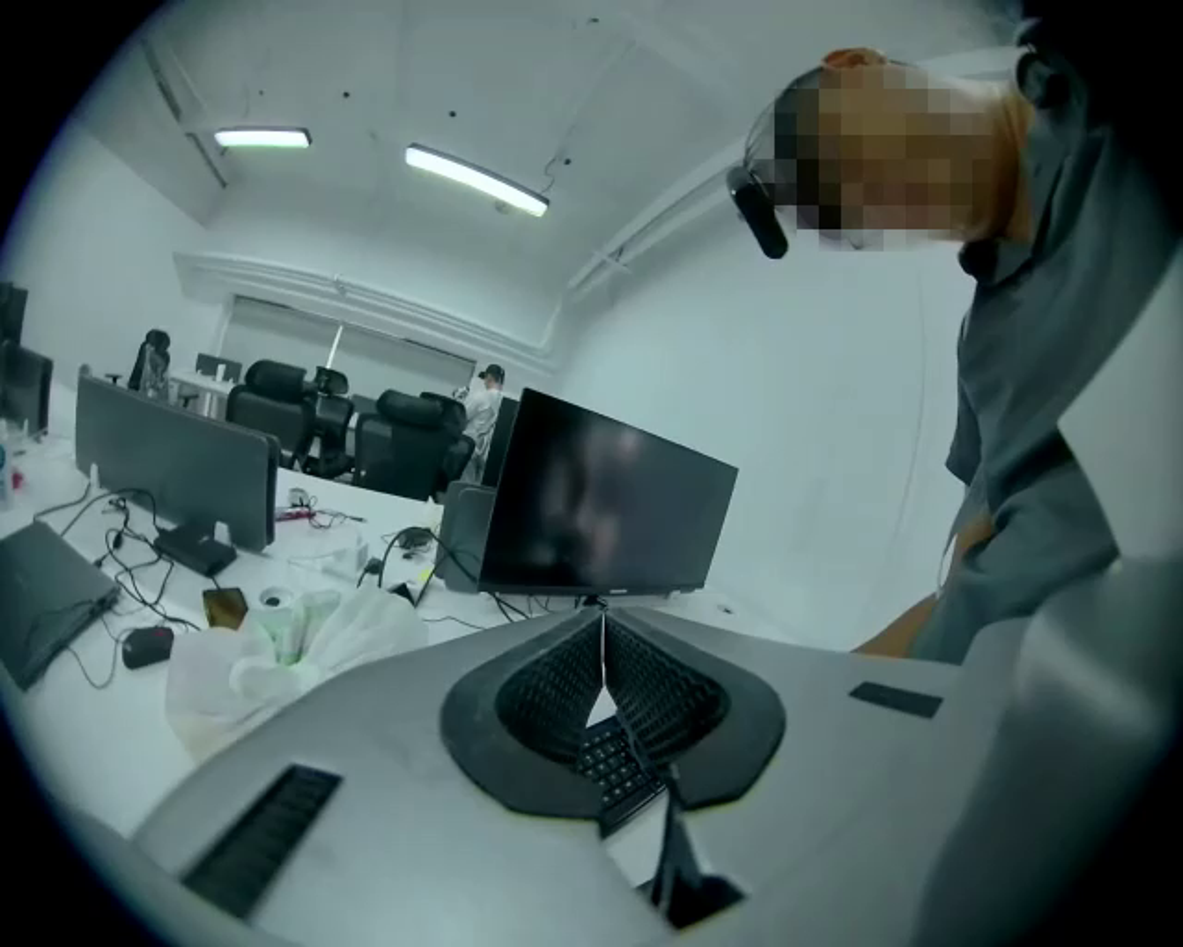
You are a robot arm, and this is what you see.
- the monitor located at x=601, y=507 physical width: 356 millimetres
